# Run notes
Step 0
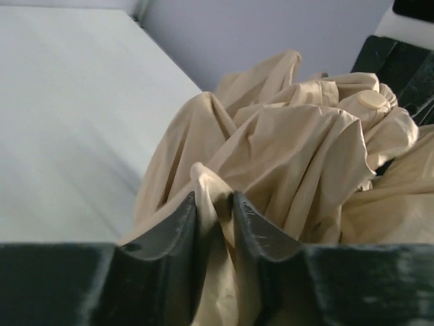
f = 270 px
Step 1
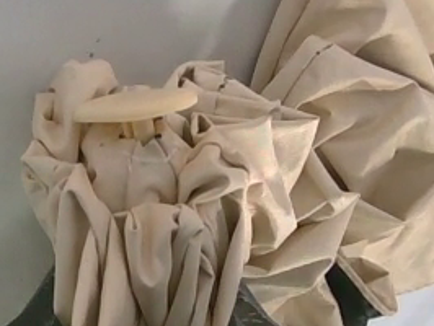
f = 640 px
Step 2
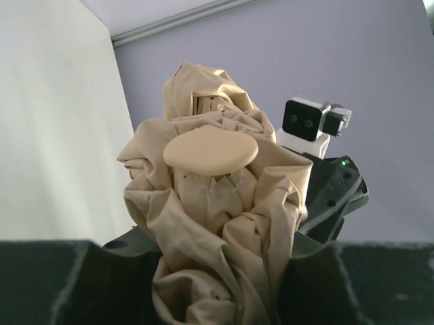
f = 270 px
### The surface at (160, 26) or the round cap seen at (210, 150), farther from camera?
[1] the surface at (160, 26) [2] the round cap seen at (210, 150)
[1]

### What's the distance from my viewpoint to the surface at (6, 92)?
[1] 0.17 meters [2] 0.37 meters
[2]

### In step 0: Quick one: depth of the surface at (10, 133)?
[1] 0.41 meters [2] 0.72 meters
[1]

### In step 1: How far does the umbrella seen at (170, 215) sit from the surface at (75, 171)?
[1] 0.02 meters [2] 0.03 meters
[1]

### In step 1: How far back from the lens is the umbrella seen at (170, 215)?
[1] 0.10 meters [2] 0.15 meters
[1]

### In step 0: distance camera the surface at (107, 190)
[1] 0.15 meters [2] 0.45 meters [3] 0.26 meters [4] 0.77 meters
[2]

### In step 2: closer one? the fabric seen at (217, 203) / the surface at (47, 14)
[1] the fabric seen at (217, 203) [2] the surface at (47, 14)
[1]

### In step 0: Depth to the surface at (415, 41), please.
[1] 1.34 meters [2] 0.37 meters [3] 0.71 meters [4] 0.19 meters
[4]

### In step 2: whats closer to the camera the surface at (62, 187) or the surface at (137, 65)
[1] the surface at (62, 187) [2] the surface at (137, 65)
[1]

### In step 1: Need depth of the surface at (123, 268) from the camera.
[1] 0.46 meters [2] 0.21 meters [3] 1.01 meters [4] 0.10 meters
[4]

